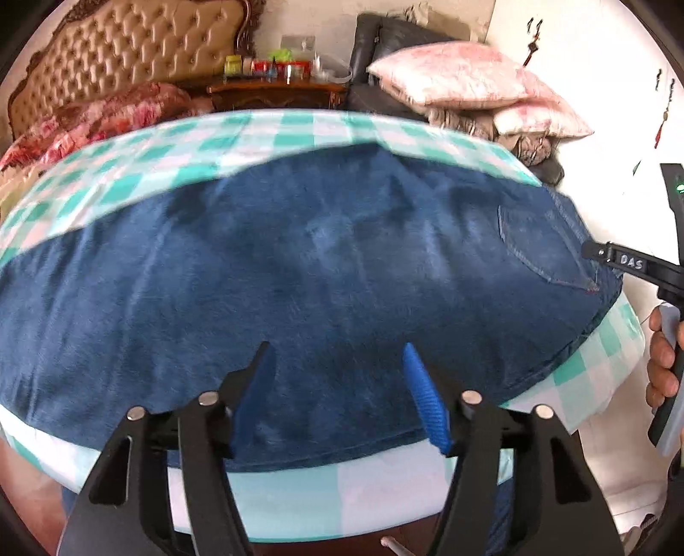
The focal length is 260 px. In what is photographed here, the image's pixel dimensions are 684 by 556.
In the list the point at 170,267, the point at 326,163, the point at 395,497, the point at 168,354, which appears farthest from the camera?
the point at 326,163

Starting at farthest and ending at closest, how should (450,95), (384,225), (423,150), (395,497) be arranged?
(450,95), (423,150), (384,225), (395,497)

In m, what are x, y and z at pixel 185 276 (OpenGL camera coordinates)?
(-0.104, 0.004, -0.153)

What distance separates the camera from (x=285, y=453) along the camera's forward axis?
0.103 metres

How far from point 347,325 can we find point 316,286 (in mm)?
31

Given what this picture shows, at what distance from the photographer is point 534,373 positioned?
13.9 centimetres

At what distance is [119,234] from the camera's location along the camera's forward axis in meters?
0.163

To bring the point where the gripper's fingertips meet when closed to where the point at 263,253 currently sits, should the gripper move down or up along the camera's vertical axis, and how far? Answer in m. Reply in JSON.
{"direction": "up", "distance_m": 0.054}

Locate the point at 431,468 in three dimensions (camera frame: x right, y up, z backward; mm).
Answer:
(46, -97, -105)

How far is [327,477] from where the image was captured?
0.100 m

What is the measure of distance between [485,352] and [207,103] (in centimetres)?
136.1

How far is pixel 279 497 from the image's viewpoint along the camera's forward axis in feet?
0.300

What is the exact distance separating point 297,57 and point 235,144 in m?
1.145

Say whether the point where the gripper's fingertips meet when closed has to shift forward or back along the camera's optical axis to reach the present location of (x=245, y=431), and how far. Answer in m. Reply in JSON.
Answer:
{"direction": "back", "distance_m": 0.062}

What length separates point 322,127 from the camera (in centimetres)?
37.3

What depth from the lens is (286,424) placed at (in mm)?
111

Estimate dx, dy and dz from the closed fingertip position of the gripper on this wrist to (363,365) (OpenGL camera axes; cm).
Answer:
(1.1, -0.8, 0.0)

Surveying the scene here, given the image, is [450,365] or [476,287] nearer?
[450,365]

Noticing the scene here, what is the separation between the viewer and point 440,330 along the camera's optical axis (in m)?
0.149

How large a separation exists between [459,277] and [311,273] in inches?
4.20

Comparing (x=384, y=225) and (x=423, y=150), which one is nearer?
(x=384, y=225)

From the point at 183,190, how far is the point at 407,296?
0.211m

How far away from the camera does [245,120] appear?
37.8 centimetres

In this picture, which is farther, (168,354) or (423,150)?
(423,150)

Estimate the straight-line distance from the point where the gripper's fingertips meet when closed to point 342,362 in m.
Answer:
0.007

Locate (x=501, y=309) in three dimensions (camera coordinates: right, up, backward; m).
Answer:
(0.118, -0.020, -0.168)

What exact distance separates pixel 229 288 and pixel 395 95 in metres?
0.868
